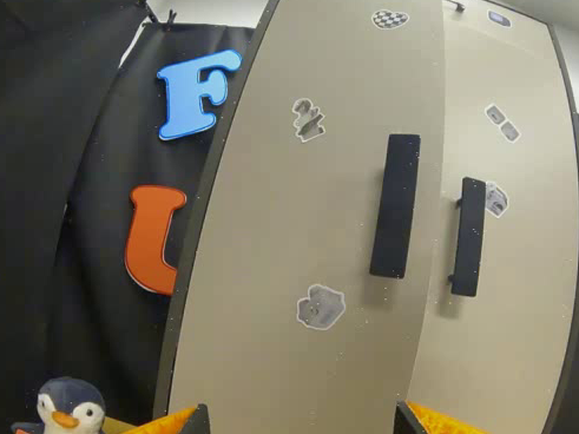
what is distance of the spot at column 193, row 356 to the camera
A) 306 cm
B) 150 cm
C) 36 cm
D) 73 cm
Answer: C
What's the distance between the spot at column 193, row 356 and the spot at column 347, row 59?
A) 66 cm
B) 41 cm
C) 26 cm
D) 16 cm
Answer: B
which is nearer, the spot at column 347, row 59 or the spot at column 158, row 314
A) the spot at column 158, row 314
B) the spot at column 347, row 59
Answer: B
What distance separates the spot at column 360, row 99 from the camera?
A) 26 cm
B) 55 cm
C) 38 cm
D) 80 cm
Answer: C
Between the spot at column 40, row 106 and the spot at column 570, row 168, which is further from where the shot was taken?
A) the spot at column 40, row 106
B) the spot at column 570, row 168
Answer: A
